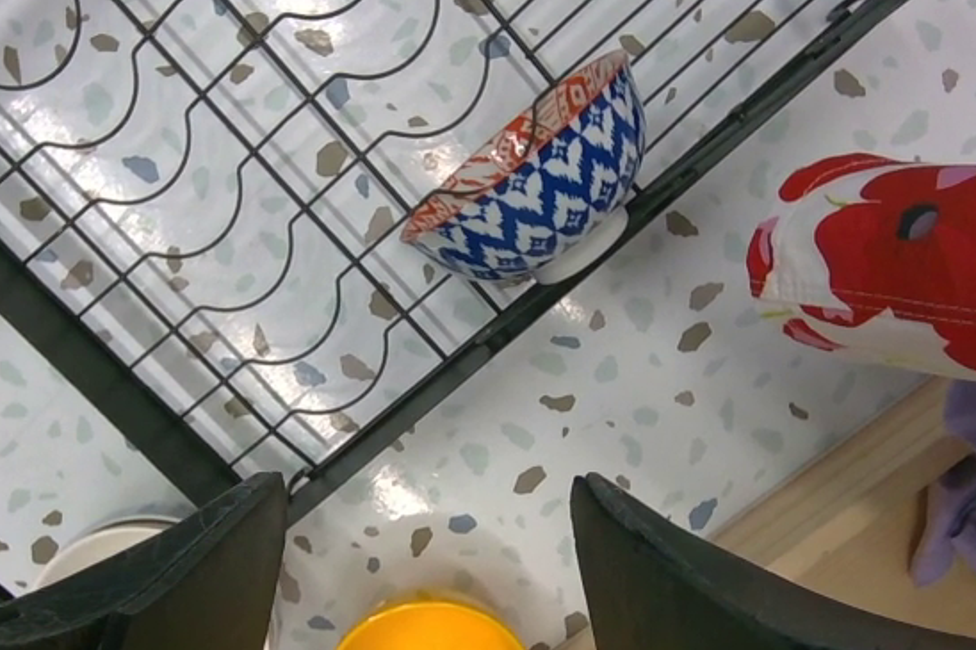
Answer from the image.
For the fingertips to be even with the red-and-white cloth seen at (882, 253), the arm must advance 6.2cm.
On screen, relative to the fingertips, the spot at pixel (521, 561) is lower.
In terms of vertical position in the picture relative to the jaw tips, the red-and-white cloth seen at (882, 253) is further up.
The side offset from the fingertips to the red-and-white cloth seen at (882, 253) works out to 11.8cm to the right.
